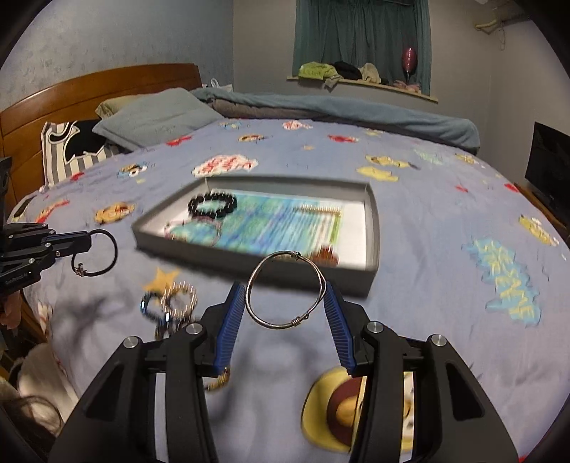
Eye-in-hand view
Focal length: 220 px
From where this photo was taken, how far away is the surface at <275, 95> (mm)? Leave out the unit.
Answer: 1155
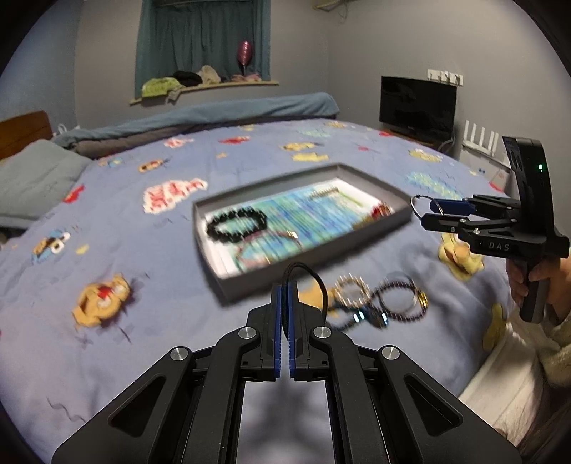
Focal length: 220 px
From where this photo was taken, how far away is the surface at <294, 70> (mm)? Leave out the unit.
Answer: 2011
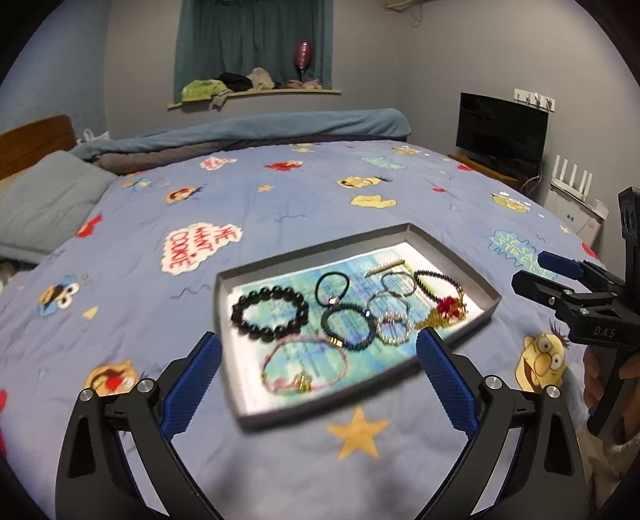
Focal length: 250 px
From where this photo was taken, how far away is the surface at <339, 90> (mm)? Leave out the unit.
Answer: 1950
